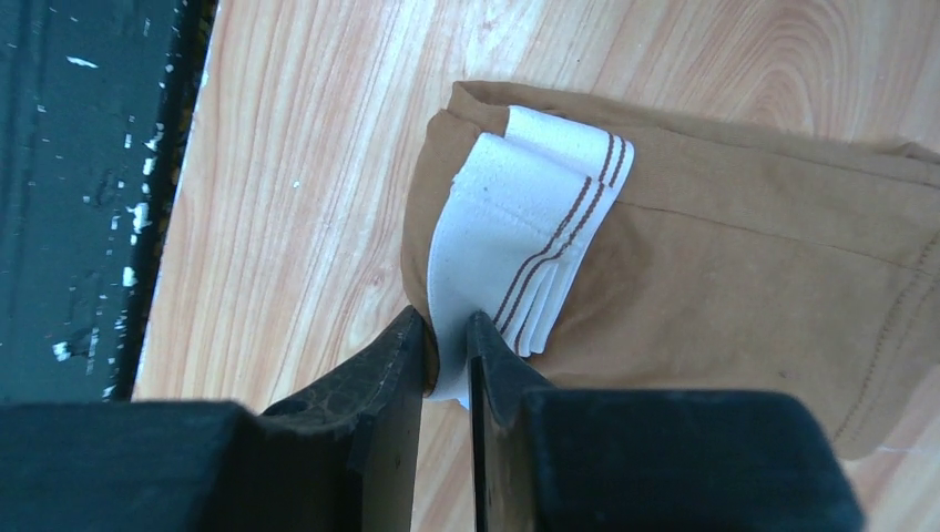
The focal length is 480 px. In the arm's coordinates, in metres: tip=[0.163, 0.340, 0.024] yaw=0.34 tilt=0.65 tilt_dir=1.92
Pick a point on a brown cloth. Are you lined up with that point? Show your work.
Brown cloth: pixel (755, 287)
Going straight down, the gripper lands at: (446, 320)
Offset right in the image ≈ 0.099 m
Offset up in the image ≈ 0.008 m
Image right, in the arm's axes = (cos(yaw), sin(yaw)) = (cos(0.34), sin(0.34)) = (0.943, 0.333)
Image up, in the arm's axes = (-sin(yaw), cos(yaw)) = (-0.333, 0.943)
Move = offset right * image right + offset up * image up = 0.099 * (0.943, 0.333) + 0.008 * (-0.333, 0.943) = (0.091, 0.041) m
Goal = tip + move = (0.163, 0.340) + (0.091, 0.041) = (0.254, 0.381) m
Distance to move = sqrt(0.091^2 + 0.041^2) = 0.100 m
Lined up (within 0.02 m)? 0.100 >= 0.02, so no
